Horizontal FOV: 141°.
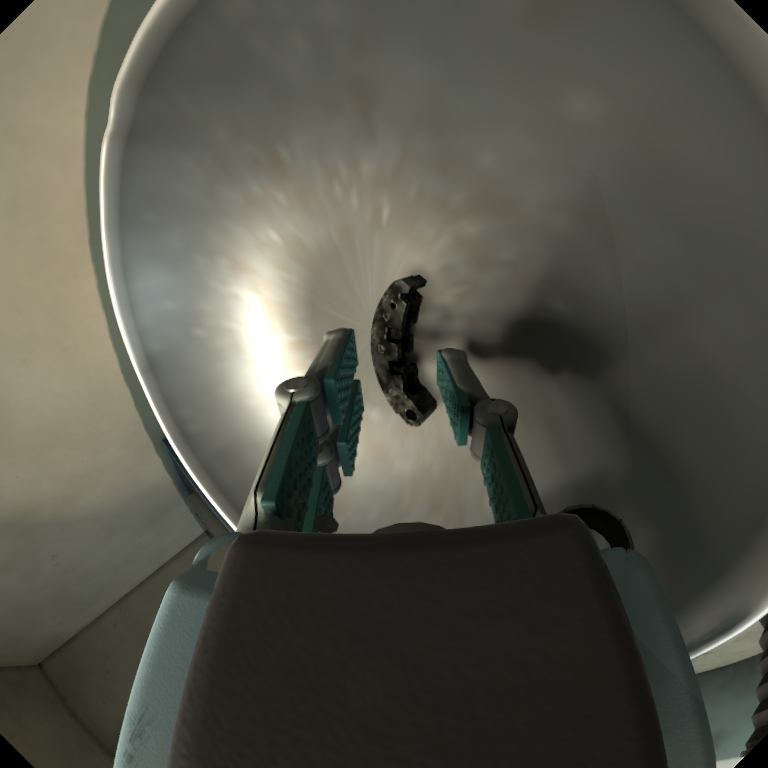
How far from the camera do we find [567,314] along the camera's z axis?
10.3cm

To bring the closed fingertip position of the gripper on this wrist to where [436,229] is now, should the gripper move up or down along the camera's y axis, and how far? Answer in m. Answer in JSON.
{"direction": "up", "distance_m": 0.075}

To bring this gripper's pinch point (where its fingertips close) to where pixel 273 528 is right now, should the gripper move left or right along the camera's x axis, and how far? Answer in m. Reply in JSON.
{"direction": "left", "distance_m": 0.028}

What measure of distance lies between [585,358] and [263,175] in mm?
194

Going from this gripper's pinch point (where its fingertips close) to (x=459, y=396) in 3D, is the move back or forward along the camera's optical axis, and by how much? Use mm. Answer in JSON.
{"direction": "back", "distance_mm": 26}

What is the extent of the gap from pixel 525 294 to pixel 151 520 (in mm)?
1403

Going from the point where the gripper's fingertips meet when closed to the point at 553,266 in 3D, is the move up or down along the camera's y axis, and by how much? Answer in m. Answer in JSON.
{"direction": "up", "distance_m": 0.045}

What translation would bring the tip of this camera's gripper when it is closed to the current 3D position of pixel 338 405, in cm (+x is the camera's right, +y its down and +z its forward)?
(-2.1, 0.5, -3.1)

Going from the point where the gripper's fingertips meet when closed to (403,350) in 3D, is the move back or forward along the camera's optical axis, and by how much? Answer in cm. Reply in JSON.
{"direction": "forward", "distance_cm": 4.6}

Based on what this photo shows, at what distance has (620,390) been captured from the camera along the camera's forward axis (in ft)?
0.279

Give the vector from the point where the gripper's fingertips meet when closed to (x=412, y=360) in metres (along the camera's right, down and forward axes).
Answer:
(0.010, -0.016, 0.053)

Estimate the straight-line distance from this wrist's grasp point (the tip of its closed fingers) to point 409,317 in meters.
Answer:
0.051

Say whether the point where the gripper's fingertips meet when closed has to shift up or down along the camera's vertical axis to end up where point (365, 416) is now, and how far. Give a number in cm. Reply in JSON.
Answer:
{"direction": "down", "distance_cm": 2.2}

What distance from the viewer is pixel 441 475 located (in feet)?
0.647

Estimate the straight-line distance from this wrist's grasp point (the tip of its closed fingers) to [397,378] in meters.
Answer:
0.041

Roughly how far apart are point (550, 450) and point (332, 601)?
0.456 ft

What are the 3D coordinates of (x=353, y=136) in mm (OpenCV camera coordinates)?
(-14, -117, 115)

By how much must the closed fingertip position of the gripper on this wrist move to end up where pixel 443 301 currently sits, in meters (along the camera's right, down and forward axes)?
(0.024, -0.044, 0.023)

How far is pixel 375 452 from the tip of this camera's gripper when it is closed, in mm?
113

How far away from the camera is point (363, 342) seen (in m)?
0.202
